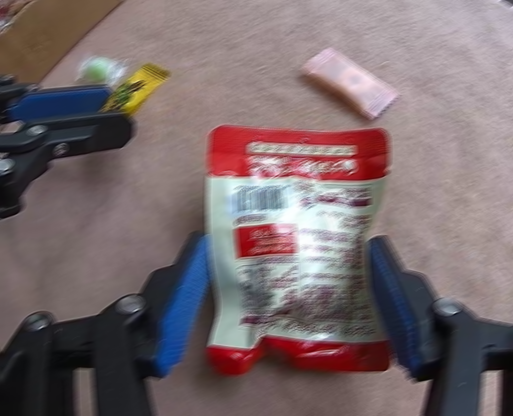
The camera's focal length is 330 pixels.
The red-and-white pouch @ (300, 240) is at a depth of 4.7 inches.
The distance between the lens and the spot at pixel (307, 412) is 4.5 inches.
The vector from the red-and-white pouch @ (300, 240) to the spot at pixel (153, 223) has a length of 2.9 inches.
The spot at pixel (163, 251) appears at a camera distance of 5.9 inches.
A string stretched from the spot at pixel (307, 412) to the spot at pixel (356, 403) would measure 0.8 inches.
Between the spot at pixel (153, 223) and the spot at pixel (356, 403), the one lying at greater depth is the spot at pixel (153, 223).
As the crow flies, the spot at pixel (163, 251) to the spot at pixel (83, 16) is 8.2 inches.
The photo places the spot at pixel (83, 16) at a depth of 8.3 inches.
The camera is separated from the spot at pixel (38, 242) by 6.6 inches.
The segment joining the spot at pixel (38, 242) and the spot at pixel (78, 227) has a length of 1.4 inches.
